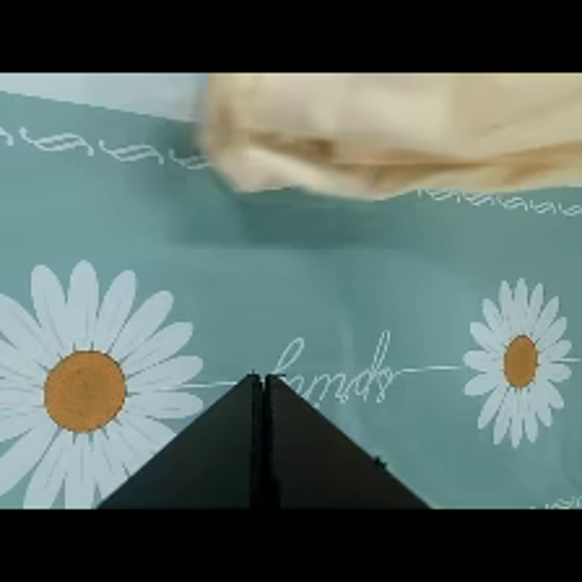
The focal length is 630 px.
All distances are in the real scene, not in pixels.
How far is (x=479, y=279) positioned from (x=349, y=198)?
0.399 feet

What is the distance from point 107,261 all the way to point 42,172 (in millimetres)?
49

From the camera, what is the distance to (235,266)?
33.1 cm

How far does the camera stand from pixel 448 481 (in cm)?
41.4

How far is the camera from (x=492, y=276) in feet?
1.426

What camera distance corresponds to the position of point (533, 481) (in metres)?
0.461

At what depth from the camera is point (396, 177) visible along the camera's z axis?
37.3 cm

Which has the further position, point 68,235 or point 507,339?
point 507,339

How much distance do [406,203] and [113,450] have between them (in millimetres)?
229

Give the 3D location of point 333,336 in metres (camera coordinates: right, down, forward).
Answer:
(0.037, 0.021, 0.364)

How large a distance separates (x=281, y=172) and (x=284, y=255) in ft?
0.149

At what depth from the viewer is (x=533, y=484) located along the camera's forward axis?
0.461 metres

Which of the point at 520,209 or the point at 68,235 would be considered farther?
the point at 520,209

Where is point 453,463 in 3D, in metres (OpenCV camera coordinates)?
(0.122, 0.109, 0.417)

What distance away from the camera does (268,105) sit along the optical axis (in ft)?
1.079

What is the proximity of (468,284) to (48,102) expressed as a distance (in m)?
0.285

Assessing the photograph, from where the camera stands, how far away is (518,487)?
452 mm

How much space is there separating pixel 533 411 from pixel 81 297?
0.339 m

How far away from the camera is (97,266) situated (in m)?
0.293

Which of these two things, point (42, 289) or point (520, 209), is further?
point (520, 209)

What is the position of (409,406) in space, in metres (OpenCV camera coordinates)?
(0.088, 0.067, 0.395)
